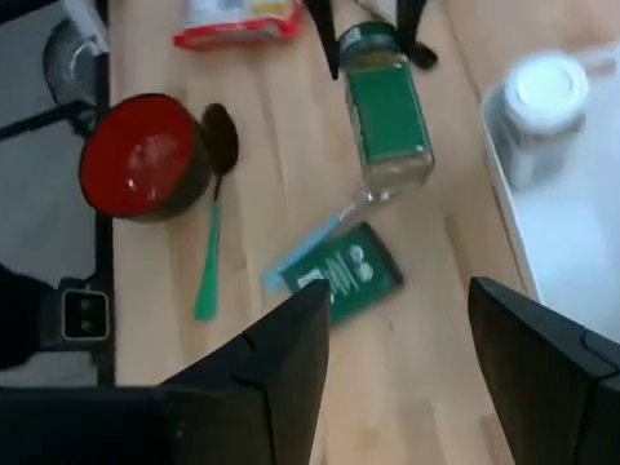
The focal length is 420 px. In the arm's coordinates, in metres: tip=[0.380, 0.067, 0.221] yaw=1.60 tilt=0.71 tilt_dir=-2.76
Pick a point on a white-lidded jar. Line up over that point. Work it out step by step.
White-lidded jar: pixel (541, 110)
Where the gripper would land: (467, 338)
Gap right in the image ≈ 0.055 m
Gap up in the image ≈ 0.118 m
Image right, in the arm's axes = (cos(yaw), sin(yaw)) = (cos(1.60), sin(1.60)) = (-0.029, 1.000)
Image up, in the arm's axes = (-sin(yaw), cos(yaw)) = (-1.000, -0.029)
Move = gap right × image right + gap up × image up = 0.055 × (-0.029, 1.000) + 0.118 × (-1.000, -0.029) = (-0.120, 0.052) m
Goal = tip + move = (0.380, 0.067) + (-0.120, 0.052) = (0.260, 0.119) m
Distance to move = √((-0.120)² + 0.052²) = 0.131 m
Already lined up (within 0.02 m)? 0.131 ≥ 0.02, so no
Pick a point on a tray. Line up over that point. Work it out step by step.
Tray: pixel (603, 221)
Where the gripper would land: (467, 338)
Gap right in the image ≈ 0.105 m
Gap up in the image ≈ 0.084 m
Image right, in the arm's axes = (cos(yaw), sin(yaw)) = (cos(1.60), sin(1.60)) = (-0.029, 1.000)
Image up, in the arm's axes = (-sin(yaw), cos(yaw)) = (-1.000, -0.029)
Move = gap right × image right + gap up × image up = 0.105 × (-0.029, 1.000) + 0.084 × (-1.000, -0.029) = (-0.087, 0.103) m
Goal = tip + move = (0.380, 0.067) + (-0.087, 0.103) = (0.293, 0.170) m
Distance to move = √((-0.087)² + 0.103²) = 0.135 m
Already lined up (within 0.02 m)? 0.135 ≥ 0.02, so no
